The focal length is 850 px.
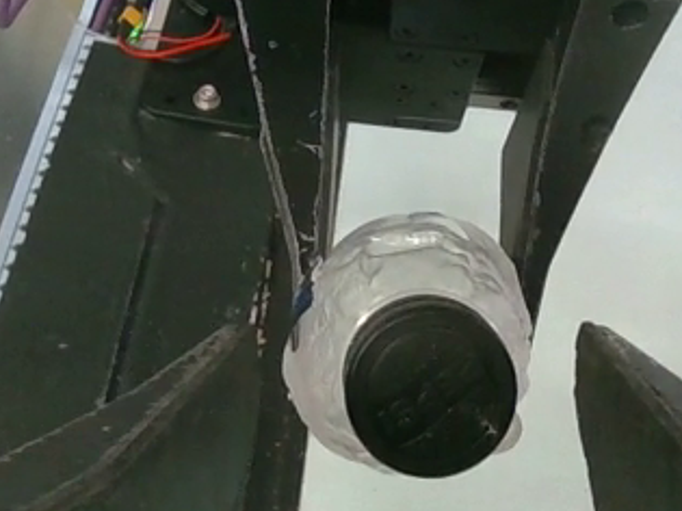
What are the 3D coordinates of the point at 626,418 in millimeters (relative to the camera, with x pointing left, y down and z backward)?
(-36, 21, -105)

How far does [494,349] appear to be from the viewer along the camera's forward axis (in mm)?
143

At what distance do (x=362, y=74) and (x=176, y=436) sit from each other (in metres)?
0.155

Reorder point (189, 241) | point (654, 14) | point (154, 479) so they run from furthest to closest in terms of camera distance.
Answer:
1. point (189, 241)
2. point (654, 14)
3. point (154, 479)

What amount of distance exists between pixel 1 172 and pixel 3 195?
0.049 ft

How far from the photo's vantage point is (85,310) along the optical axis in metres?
0.412

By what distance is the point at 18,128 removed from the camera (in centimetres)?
45.9

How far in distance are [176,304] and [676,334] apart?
0.264m

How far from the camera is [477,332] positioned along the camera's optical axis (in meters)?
0.143

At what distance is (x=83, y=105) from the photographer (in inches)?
18.45

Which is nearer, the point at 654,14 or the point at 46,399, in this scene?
the point at 654,14

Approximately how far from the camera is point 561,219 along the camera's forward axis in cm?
21.2

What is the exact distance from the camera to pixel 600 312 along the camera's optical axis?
44.9 centimetres

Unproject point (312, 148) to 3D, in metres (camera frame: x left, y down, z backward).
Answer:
(0.007, -0.026, -0.209)

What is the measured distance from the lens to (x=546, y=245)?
0.215m

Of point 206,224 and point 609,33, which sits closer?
point 609,33

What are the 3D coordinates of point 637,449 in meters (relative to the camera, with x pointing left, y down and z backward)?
(-0.036, 0.024, -0.100)

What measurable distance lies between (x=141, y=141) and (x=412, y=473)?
13.86 inches

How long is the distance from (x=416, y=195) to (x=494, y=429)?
0.336 metres

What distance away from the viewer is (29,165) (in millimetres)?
447

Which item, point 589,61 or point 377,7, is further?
point 377,7

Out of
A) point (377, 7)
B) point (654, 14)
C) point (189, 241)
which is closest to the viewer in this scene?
point (654, 14)

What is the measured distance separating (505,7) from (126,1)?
14.30 inches
